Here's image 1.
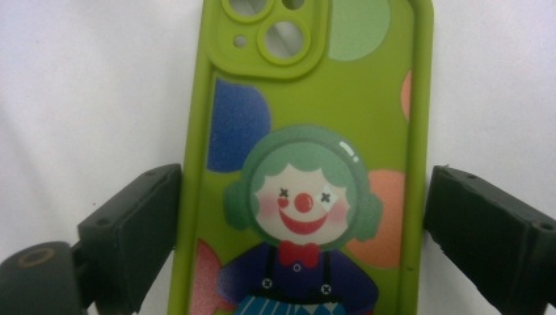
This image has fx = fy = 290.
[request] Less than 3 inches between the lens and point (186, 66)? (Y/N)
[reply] N.
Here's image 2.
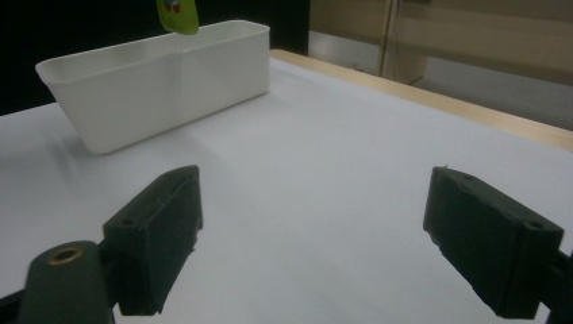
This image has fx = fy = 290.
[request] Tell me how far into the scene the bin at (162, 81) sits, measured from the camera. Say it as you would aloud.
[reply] Fourteen inches.
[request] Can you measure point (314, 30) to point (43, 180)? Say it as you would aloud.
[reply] Seventy-eight inches.
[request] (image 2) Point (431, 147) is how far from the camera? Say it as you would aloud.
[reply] Thirteen inches.
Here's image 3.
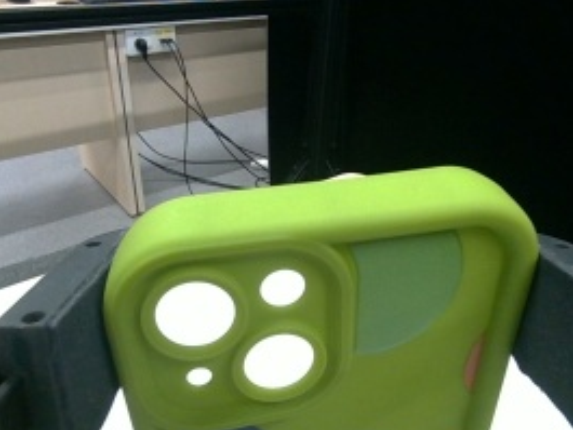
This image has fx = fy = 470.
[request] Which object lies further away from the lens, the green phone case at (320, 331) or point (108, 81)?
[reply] Point (108, 81).
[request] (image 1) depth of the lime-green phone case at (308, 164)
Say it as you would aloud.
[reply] Four inches.
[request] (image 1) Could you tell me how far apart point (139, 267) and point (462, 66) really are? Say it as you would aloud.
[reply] Five inches.
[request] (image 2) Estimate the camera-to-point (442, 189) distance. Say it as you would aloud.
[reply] Four inches.
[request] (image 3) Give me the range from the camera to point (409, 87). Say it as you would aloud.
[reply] Forty-nine inches.
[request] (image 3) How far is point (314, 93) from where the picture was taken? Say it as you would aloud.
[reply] Fifty-six inches.
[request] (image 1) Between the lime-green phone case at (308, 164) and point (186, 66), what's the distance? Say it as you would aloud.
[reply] Two inches.
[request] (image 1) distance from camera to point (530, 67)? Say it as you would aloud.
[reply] Four inches.
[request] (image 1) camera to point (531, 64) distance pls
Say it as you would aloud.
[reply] Four inches.
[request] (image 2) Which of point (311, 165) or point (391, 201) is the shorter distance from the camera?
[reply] Point (391, 201).
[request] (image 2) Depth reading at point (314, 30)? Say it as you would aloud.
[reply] Seventy-nine inches.
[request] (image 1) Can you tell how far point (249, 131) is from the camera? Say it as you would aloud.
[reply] Four inches.
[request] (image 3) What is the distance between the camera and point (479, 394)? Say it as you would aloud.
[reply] Four inches.
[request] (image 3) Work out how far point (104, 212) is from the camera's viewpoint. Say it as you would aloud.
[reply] Seventy-two inches.
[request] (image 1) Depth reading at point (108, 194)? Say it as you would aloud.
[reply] Four inches.
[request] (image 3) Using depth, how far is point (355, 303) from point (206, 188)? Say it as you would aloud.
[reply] Seventy-six inches.
